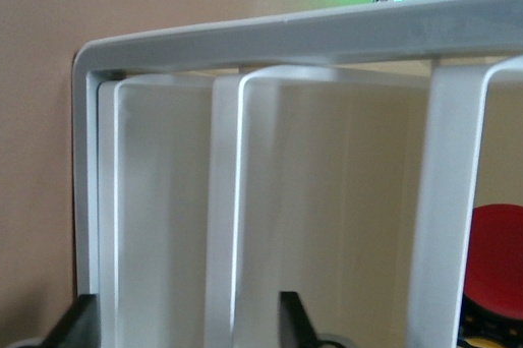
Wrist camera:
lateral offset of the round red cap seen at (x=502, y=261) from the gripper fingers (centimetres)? right by 9.9
